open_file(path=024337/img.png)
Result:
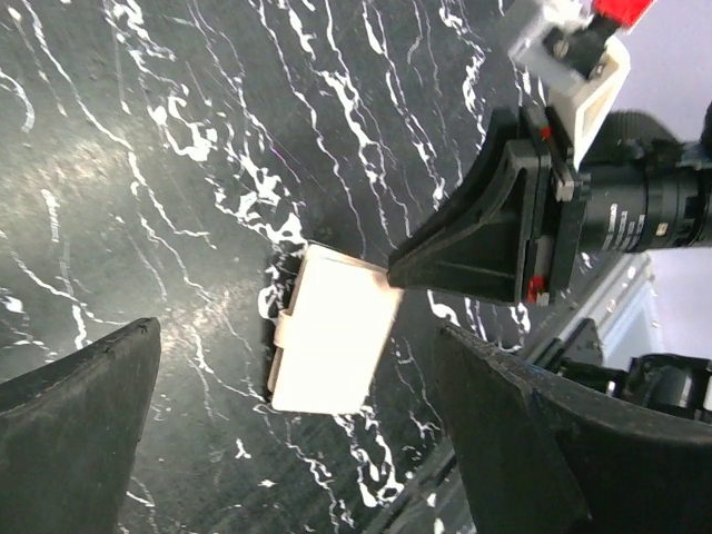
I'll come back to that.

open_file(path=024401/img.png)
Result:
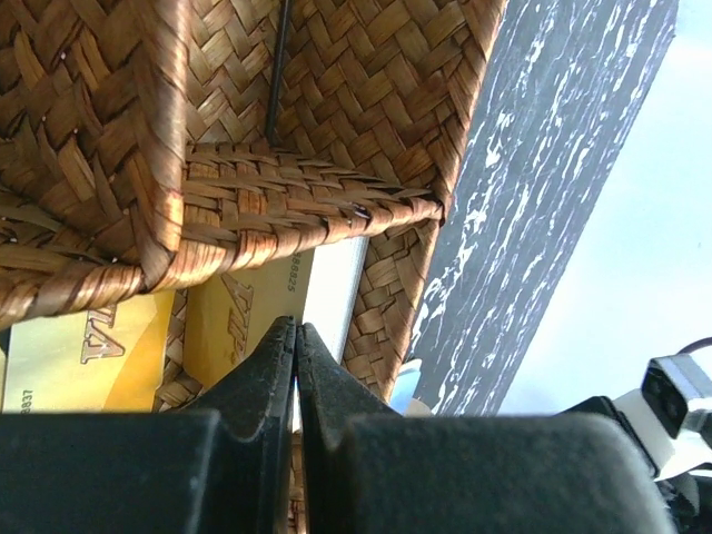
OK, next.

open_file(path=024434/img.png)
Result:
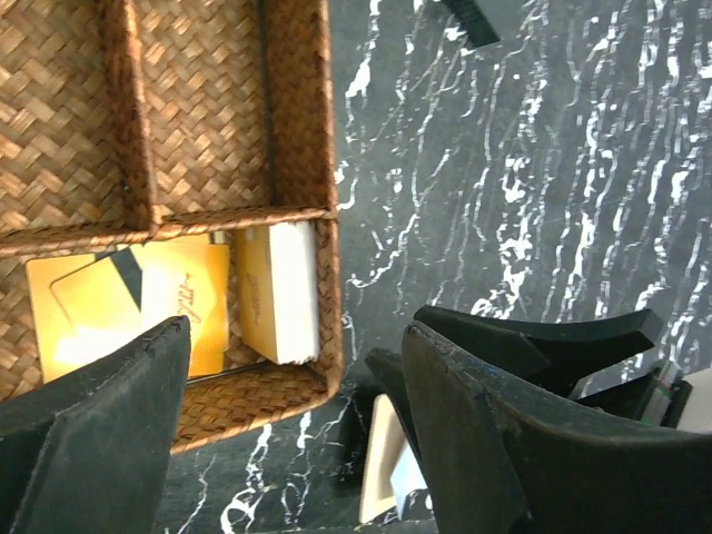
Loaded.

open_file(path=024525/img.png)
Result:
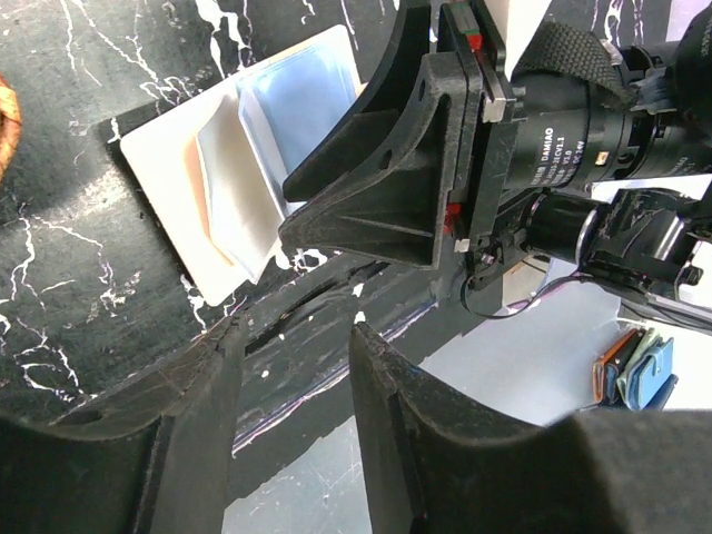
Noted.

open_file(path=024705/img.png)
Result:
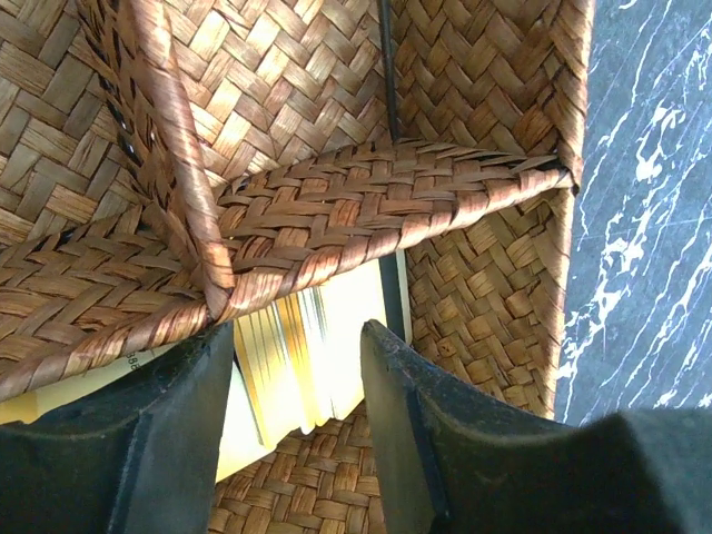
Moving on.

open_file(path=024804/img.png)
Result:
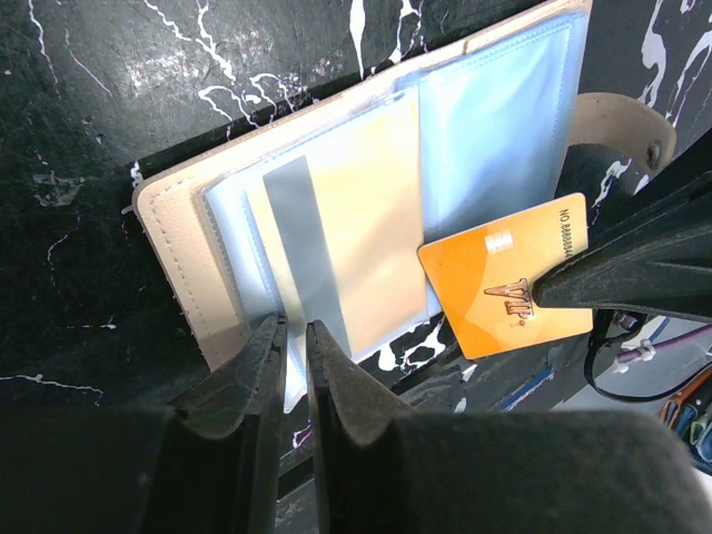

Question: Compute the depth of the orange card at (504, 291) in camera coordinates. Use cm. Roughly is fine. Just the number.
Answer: 19

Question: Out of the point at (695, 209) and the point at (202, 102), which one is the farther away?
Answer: point at (695, 209)

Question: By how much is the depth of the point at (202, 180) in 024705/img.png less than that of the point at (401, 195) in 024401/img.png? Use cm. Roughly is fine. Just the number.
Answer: 5

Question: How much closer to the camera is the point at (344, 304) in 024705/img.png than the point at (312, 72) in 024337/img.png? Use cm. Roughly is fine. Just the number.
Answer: 17

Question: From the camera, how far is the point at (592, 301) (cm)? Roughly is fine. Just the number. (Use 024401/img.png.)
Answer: 83

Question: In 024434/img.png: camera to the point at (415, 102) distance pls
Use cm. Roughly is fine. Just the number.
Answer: 38

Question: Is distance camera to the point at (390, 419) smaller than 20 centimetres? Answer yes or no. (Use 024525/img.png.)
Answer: yes

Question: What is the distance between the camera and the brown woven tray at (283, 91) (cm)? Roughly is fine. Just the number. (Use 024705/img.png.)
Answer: 16

